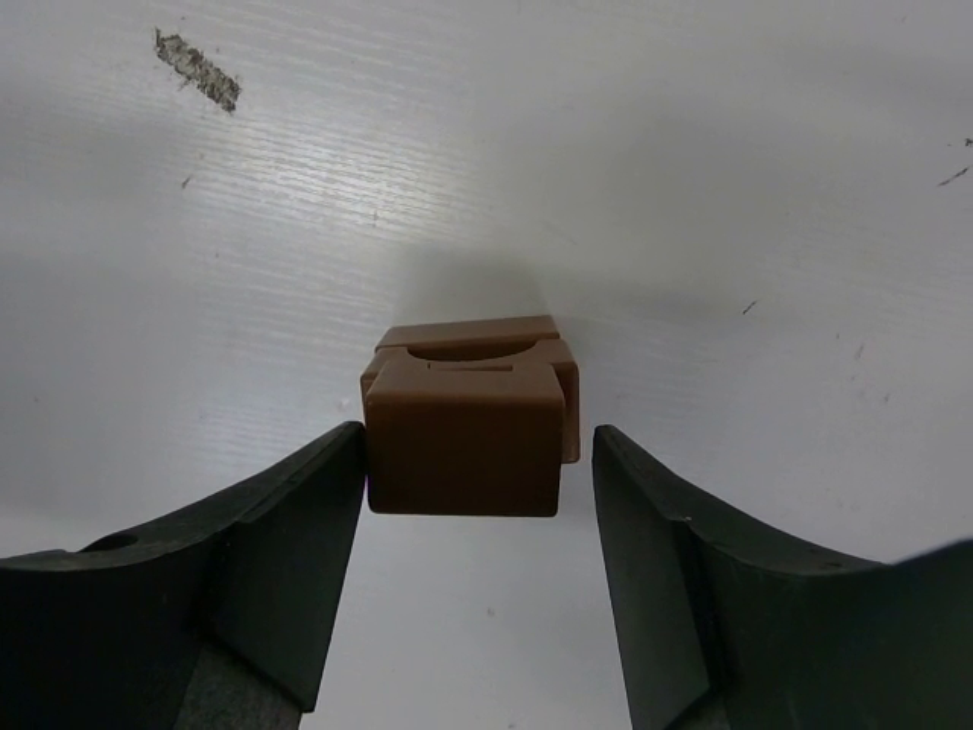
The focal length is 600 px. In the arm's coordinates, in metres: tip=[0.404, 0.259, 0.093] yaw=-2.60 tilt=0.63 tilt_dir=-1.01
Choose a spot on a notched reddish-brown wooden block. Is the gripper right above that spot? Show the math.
Notched reddish-brown wooden block: at (472, 402)
Where the gripper would land: (476, 437)
Gap right in the picture ≈ 0.000 m
Gap up in the picture ≈ 0.014 m
Picture right, in the arm's axes = (cos(yaw), sin(yaw)) = (cos(-2.60), sin(-2.60)) = (-0.857, -0.516)
Picture up, in the arm's axes = (-sin(yaw), cos(yaw)) = (0.516, -0.857)
Move = gap right × picture right + gap up × picture up = 0.000 × (-0.857, -0.516) + 0.014 × (0.516, -0.857) = (0.007, -0.012) m
Goal = tip + move = (0.404, 0.259) + (0.007, -0.012) = (0.411, 0.247) m
Distance to move = √(0.007² + (-0.012)²) = 0.014 m
Lined up (within 0.02 m)? 0.014 < 0.02, so yes
